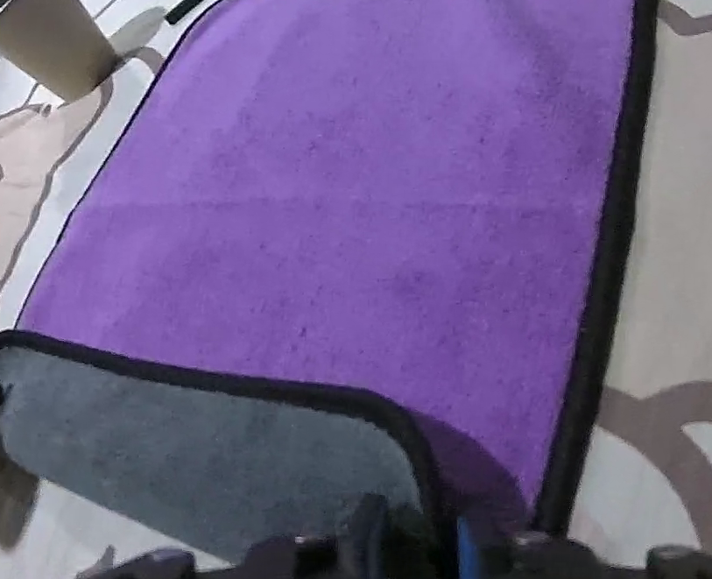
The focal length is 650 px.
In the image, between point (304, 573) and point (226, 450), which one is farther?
point (226, 450)

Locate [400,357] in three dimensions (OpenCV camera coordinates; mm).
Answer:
(14, 21, 199)

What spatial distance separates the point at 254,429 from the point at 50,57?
367 millimetres

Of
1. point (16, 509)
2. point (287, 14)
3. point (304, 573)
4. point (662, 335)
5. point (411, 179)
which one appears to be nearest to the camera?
point (304, 573)

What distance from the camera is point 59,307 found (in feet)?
1.011

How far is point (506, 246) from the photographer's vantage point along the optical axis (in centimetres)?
20.2

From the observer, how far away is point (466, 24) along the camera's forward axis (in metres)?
0.273

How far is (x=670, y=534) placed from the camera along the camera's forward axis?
0.455ft

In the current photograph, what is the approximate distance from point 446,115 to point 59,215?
9.79 inches

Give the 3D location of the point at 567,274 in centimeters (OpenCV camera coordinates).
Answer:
(6.3, -0.5, 18.7)

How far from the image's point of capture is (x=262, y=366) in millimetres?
224

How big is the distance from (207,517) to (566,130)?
0.174 metres

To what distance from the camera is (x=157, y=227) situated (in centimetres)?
29.9

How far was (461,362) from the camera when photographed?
189 mm

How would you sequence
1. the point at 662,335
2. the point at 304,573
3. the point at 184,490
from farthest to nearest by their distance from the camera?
the point at 184,490, the point at 662,335, the point at 304,573

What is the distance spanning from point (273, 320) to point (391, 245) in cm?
5.0

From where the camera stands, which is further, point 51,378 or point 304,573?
point 51,378

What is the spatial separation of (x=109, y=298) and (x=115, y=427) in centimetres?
8.1

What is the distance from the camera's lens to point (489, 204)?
21.4 centimetres

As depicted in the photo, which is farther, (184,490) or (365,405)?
(184,490)

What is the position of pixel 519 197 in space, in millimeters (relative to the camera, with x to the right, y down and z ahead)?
(53, -31, 210)

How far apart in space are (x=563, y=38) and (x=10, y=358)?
28.9 centimetres

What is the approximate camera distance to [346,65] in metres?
0.295
